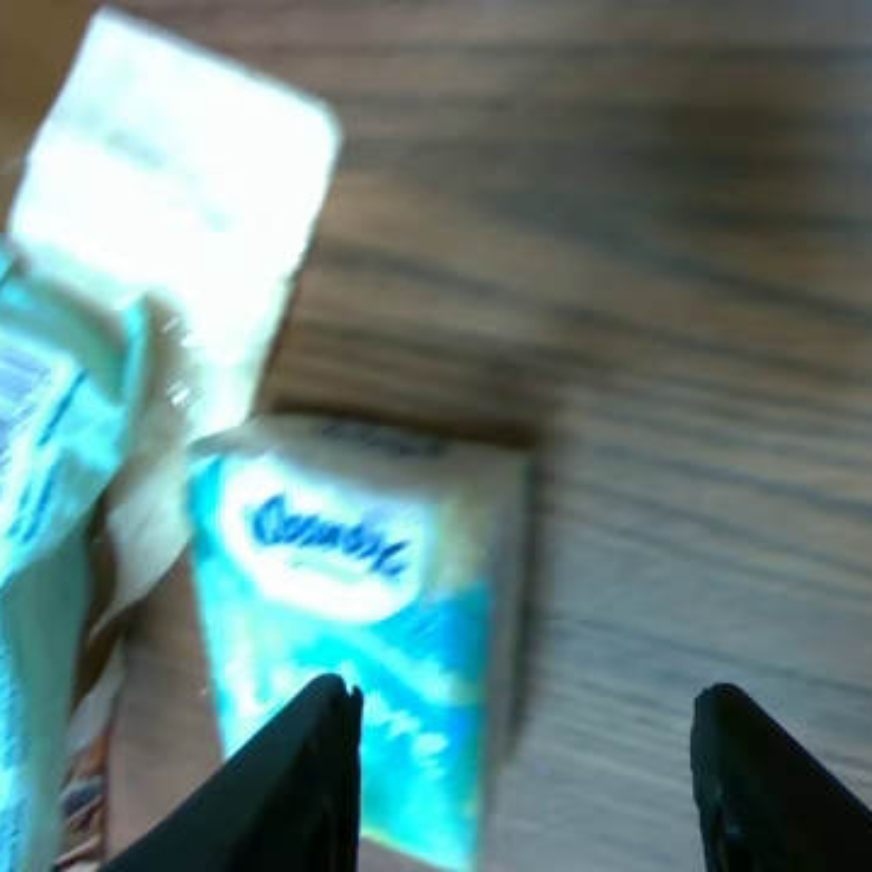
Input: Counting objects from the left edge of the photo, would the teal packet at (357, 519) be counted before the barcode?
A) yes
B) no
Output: B)
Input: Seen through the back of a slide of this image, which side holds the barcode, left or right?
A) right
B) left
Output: A)
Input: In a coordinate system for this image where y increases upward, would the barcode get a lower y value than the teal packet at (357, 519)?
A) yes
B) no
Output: B)
